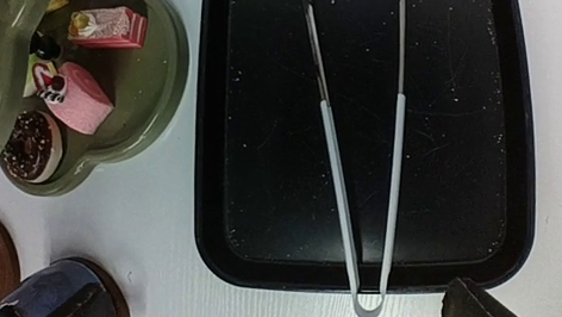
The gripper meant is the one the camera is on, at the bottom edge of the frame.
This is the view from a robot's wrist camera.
(1) Determine if the end effector, advanced 30 centimeters along its pointing direction, would still be short of the black tray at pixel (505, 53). True or false?
Solution: False.
(2) Give me the in-plane correction for aiming the gripper at the black tray. (in centimetres)
Solution: 16.7 centimeters to the right / 0.1 centimeters up.
(3) Is the dark green three-tier stand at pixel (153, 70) leftward or rightward of the gripper?
Solution: Left.
(4) Looking through the gripper camera, what's the vertical distance between the gripper's aim line and the dark blue jug? (in centimetres)
Solution: 16.5 centimeters down.
(5) Gripper needs to go left or right to reach the dark blue jug?
Solution: Left.
